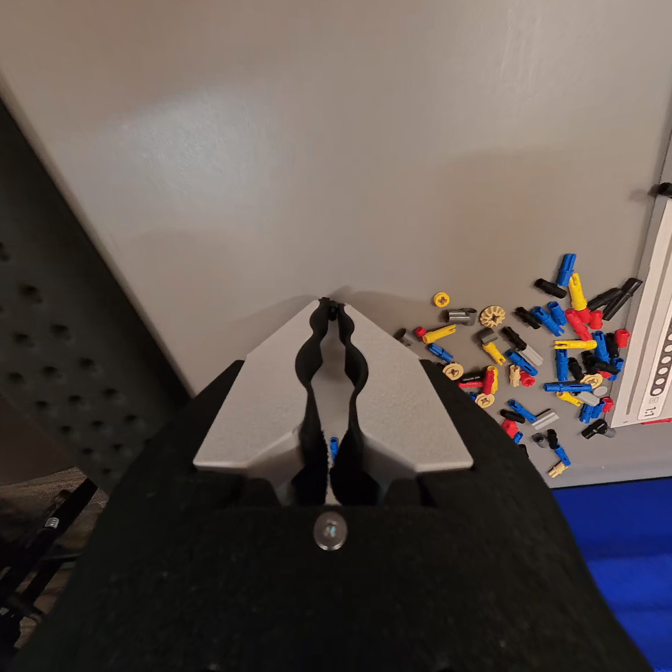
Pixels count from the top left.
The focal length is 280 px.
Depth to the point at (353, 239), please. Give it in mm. Maybe 141 millimeters.
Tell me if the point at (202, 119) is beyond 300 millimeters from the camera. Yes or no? No.
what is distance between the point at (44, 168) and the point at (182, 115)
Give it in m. That's roughly 0.071 meters.
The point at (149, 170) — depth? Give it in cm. 12.8 centimeters or so.
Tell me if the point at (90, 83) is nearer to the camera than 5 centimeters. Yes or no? No.
